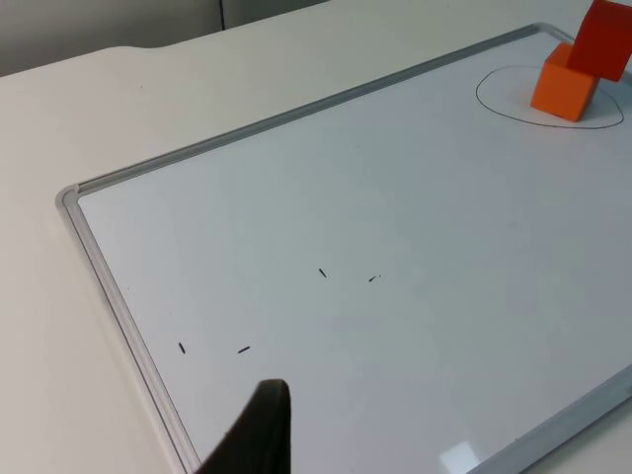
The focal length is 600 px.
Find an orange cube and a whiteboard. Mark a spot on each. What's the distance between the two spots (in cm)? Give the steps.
Orange cube: at (563, 94), depth ≈ 59.9 cm
Whiteboard: at (402, 247), depth ≈ 50.3 cm
Gap in the image plane ≈ 22.7 cm
Depth gap = 59.9 - 50.3 = 9.6 cm
Straight-line distance = √(gap in the image plane² + depth gap²) = √(22.7² + 9.6²) = 24.6 cm
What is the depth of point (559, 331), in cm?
45.0
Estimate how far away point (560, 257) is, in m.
0.497
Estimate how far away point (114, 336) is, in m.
0.449
